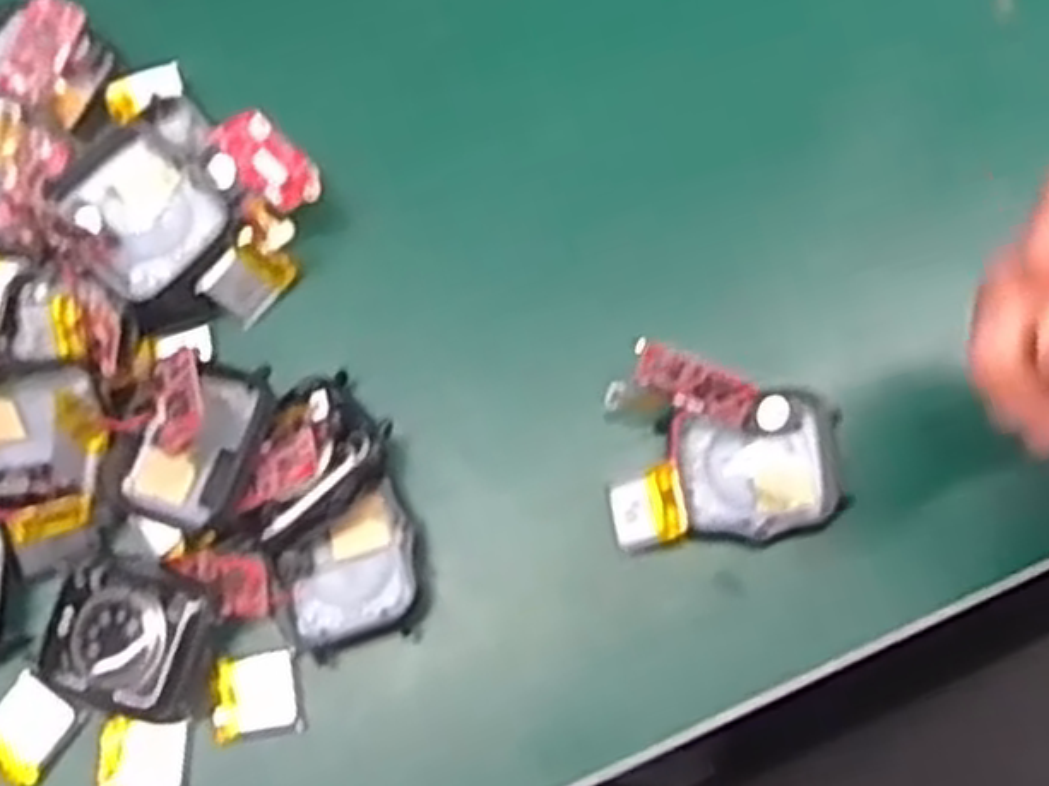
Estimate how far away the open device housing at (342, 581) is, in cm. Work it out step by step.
Edge pixels: (281, 618), (419, 529)
True span ≈ 4.3 cm
Span in pixels = sqrt((419 - 281)^2 + (618 - 529)^2) = 164 px
Focal length ≈ 1230 px
Depth = focal length * true span / span in pixels = 1230 * 4.3 / 164 = 32.2 cm
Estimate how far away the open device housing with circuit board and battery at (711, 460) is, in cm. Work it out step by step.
Edge pixels: (608, 490), (843, 490)
True span ≈ 6.1 cm
Span in pixels = 843 - 608 = 235 px
Depth = focal length * true span / span in pixels = 1230 * 6.1 / 235 = 31.9 cm
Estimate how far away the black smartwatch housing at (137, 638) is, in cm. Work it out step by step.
Edge pixels: (48, 623), (212, 661)
True span ≈ 4.2 cm
Span in pixels = sqrt((212 - 48)^2 + (661 - 623)^2) = 168 px
Depth = focal length * true span / span in pixels = 1230 * 4.2 / 168 = 30.8 cm
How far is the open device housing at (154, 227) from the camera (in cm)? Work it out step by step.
Edge pixels: (81, 156), (198, 274)
True span ≈ 4.4 cm
Span in pixels = sqrt((198 - 81)^2 + (274 - 156)^2) = 166 px
Depth = focal length * true span / span in pixels = 1230 * 4.4 / 166 = 32.6 cm
